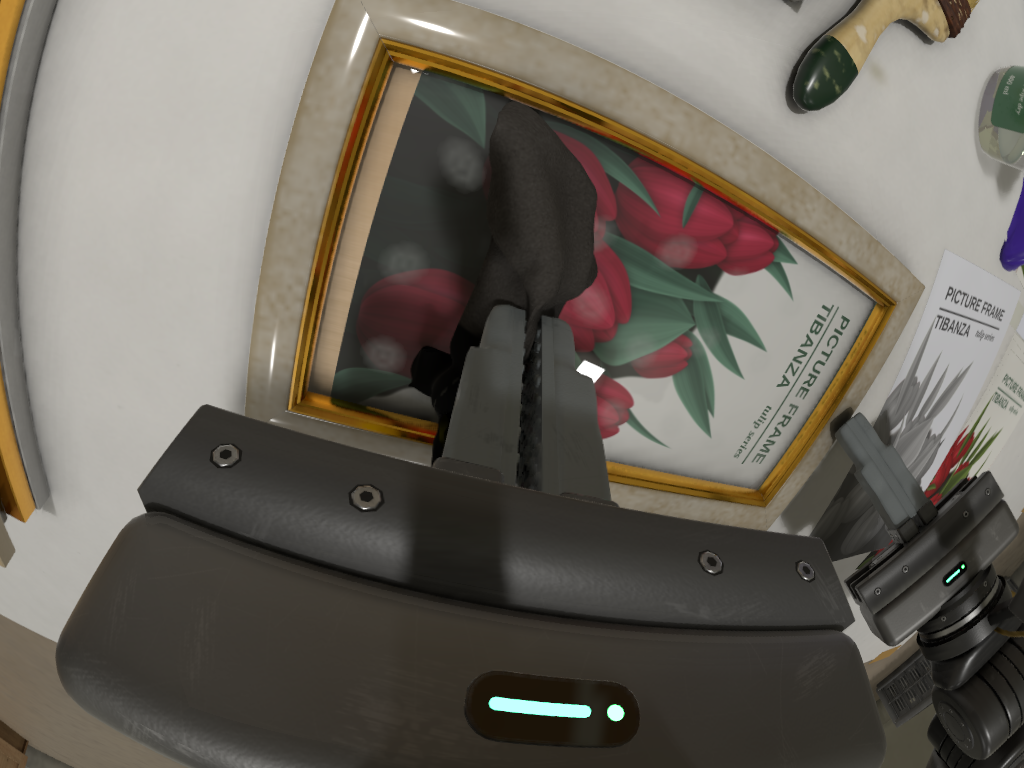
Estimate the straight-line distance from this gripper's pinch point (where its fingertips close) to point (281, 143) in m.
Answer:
0.13

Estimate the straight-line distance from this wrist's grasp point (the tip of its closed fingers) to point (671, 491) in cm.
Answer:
15.9

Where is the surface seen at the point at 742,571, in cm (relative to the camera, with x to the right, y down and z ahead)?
(3.5, 2.9, 6.4)

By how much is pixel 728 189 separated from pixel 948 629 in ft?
0.89

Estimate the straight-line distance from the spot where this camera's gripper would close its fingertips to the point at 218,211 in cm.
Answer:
14.3

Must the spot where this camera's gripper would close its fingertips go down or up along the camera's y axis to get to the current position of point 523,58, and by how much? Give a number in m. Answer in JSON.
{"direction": "up", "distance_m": 0.101}

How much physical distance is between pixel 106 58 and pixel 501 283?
0.682 feet

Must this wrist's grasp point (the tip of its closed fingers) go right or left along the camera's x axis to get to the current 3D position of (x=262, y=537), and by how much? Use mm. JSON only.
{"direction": "left", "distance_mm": 34}

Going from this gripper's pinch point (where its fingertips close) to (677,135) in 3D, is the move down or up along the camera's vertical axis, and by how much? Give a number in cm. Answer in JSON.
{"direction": "up", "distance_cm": 8.2}

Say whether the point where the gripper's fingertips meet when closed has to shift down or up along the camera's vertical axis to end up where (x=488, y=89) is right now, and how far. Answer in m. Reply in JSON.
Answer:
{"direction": "up", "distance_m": 0.092}

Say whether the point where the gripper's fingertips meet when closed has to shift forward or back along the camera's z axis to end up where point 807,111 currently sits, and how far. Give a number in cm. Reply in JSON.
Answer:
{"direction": "forward", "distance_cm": 2.2}

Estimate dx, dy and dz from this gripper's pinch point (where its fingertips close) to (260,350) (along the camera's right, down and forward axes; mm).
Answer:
(-111, 0, 32)

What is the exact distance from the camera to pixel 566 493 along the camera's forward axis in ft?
0.28

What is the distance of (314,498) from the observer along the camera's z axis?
56 mm

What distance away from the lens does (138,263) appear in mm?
170

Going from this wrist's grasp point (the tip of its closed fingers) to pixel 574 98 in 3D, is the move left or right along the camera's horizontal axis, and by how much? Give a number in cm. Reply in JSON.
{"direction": "right", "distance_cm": 1.9}

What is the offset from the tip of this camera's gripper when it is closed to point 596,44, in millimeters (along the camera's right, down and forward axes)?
(30, -121, 3)

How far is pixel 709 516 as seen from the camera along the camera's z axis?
0.28 meters

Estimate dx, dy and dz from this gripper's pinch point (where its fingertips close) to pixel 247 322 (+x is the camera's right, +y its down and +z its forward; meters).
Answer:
(-0.125, -0.014, 0.043)

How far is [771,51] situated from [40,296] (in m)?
0.39
